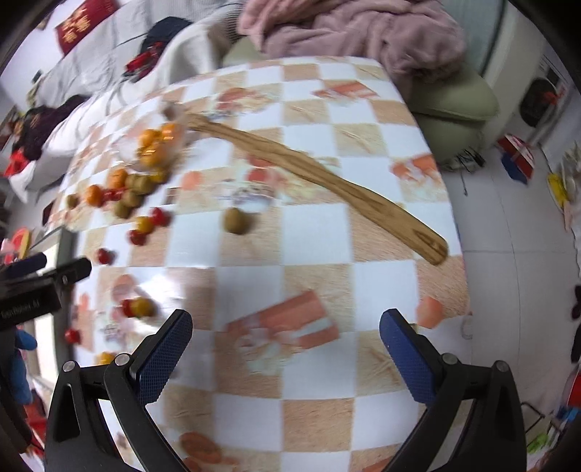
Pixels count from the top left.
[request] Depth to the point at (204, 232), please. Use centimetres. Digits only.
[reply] 23.2
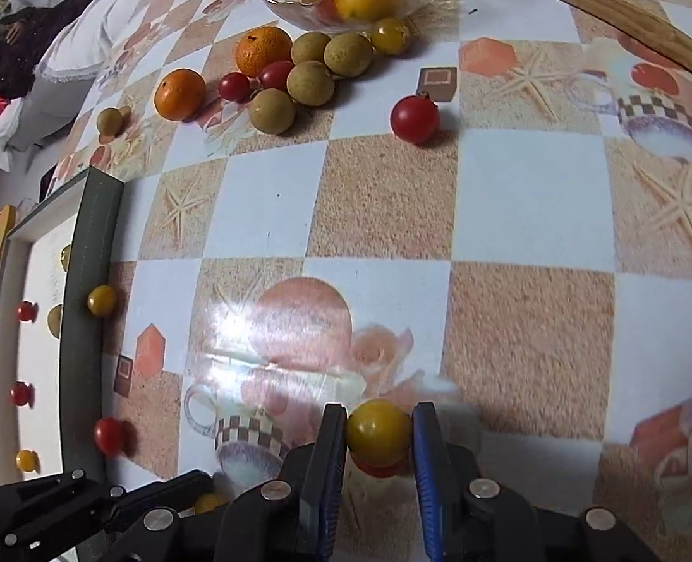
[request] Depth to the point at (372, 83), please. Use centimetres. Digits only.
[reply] 19.0
